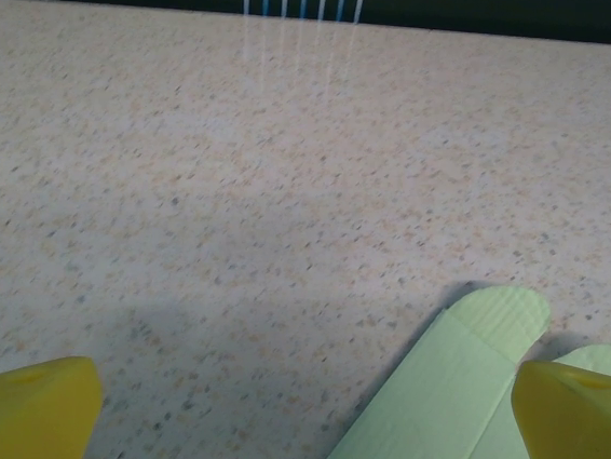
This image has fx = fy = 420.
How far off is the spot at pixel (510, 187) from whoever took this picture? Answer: 10.6 inches.
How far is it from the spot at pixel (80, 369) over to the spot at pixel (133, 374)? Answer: 3.4 inches.
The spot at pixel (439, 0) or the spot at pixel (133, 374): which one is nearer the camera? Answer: The spot at pixel (133, 374).
